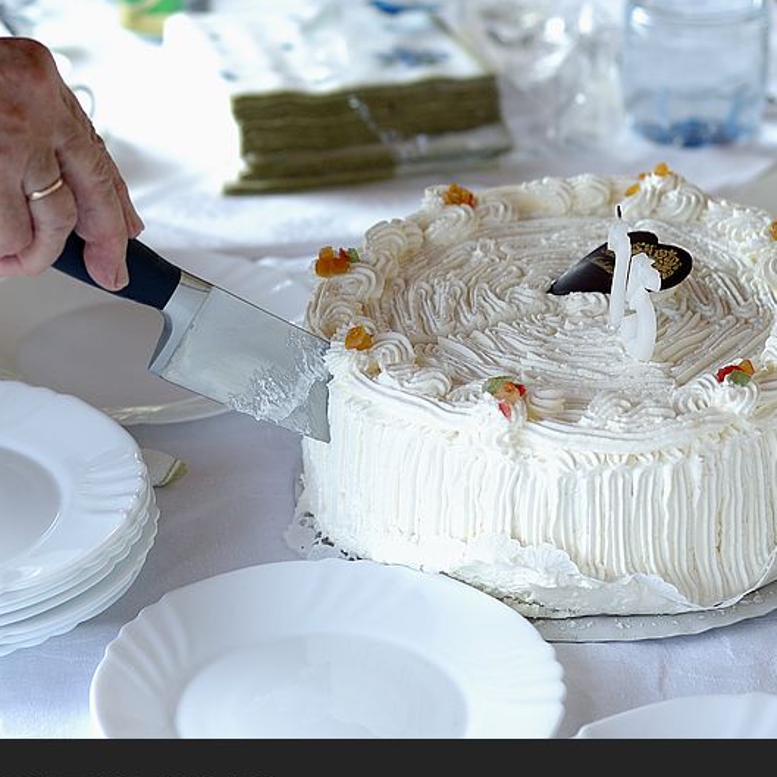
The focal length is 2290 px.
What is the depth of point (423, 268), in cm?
117.2
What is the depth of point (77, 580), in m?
1.006
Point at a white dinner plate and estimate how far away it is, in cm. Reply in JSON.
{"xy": [329, 661], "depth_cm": 99.1}
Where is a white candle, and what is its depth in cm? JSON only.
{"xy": [619, 268], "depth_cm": 107.7}
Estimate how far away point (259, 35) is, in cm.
161.0
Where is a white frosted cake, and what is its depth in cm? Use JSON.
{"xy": [580, 413], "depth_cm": 102.5}
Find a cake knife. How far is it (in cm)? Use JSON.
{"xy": [223, 344], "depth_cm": 107.7}
